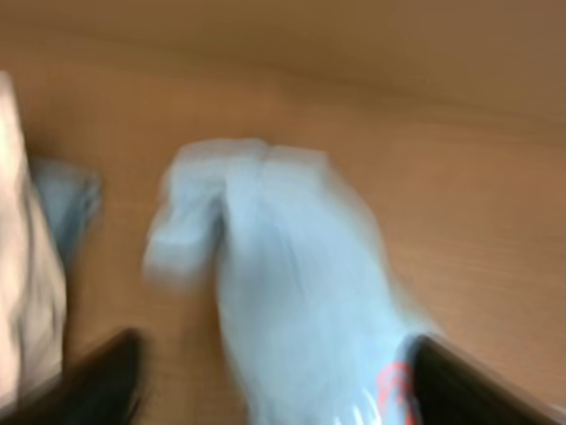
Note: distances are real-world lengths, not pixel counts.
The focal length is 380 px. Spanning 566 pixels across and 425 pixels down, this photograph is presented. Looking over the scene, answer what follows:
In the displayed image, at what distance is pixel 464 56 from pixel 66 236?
355mm

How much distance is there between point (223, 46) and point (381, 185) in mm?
200

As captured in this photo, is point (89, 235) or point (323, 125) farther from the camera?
point (323, 125)

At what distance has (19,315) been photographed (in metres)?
0.228

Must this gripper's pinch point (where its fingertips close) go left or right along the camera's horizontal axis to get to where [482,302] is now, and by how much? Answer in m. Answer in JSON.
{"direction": "right", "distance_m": 0.165}

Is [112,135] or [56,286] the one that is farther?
[112,135]

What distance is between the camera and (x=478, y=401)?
62 millimetres

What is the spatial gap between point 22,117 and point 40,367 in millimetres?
246

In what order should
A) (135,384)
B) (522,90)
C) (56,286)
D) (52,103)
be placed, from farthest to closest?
(52,103) → (522,90) → (56,286) → (135,384)

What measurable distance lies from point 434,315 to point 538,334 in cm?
8.3

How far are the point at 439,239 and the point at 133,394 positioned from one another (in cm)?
30.0

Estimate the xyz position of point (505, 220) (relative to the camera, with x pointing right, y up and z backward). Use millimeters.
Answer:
(199, -7, -342)

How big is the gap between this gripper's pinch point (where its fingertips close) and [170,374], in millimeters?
221

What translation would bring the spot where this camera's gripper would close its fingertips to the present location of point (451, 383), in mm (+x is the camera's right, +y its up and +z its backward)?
(33, 2, 24)

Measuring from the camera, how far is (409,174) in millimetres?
357

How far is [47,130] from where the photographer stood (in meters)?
0.362

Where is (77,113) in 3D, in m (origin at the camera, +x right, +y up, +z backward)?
(-0.201, 0.096, -0.370)

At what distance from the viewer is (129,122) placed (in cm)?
36.9

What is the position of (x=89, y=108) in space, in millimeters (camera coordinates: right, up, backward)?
(-191, 103, -374)

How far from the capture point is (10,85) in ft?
1.250

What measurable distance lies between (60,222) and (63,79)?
0.181 meters

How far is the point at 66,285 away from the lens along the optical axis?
0.305 meters

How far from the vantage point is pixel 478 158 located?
367mm

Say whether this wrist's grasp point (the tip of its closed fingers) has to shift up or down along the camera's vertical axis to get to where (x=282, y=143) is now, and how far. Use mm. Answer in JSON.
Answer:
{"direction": "up", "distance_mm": 100}

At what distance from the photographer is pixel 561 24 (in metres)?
0.275

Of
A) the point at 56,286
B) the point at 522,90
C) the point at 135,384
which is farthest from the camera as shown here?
the point at 522,90
